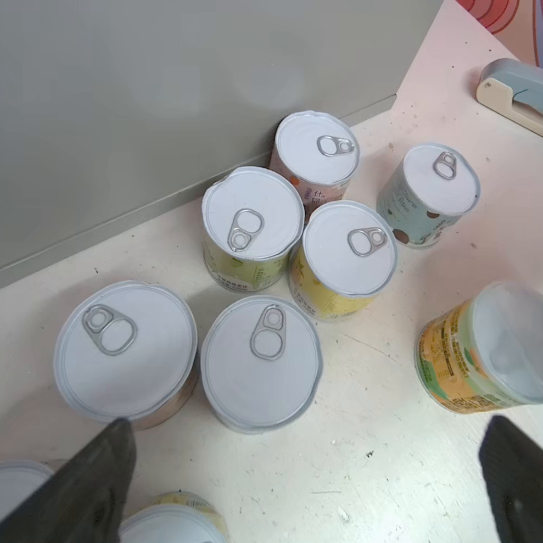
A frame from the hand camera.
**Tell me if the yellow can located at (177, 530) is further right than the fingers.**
no

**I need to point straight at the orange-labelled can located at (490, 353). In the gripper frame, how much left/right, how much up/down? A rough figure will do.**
right by 12 cm, down by 8 cm

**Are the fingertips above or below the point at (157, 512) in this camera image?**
above

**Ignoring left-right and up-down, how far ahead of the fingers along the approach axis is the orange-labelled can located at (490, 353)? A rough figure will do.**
~12 cm

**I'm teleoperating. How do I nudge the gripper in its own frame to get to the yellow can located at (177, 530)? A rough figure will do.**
left by 6 cm, down by 12 cm, forward by 4 cm

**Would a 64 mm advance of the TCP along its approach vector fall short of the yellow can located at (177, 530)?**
no

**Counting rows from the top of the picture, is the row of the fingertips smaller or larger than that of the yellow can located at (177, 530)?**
smaller

